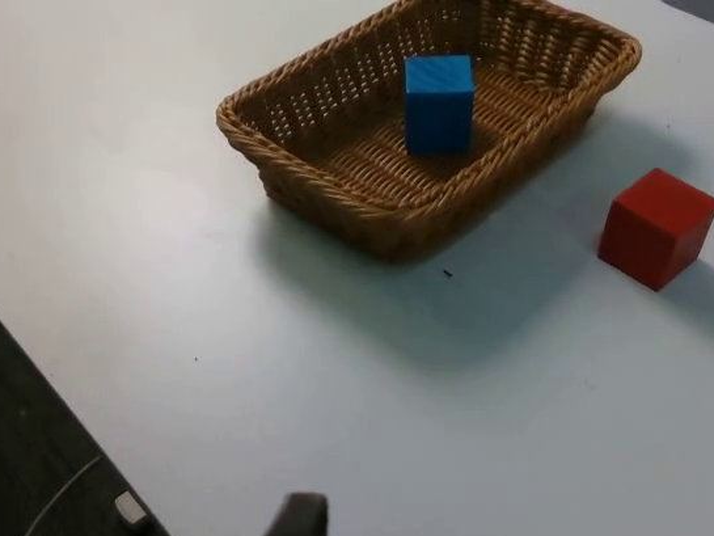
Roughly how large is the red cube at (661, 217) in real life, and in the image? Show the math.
Real size ≈ 6.9 cm
Opposite edges: (630, 275), (681, 181)
Size in pixels = √((681 - 630)² + (275 - 181)²) = 107 px
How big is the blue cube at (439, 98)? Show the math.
Real size ≈ 7.1 cm
Opposite edges: (439, 57), (439, 152)
Size in pixels = 152 - 57 = 95 px
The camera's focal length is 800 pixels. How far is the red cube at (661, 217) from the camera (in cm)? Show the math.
Distance = focal length · real size / size in pixels = 800 · 6.9 / 107 = 51.6 cm
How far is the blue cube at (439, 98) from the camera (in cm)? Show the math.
Distance = focal length · real size / size in pixels = 800 · 7.1 / 95 = 59.8 cm
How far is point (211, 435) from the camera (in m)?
0.47
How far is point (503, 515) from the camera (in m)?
0.43
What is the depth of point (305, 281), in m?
0.55
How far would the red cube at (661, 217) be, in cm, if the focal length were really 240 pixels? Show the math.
Distance = focal length · real size / size in pixels = 240 · 6.9 / 107 = 15.5 cm
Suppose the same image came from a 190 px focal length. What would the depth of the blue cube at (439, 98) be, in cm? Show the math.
Distance = focal length · real size / size in pixels = 190 · 7.1 / 95 = 14.2 cm
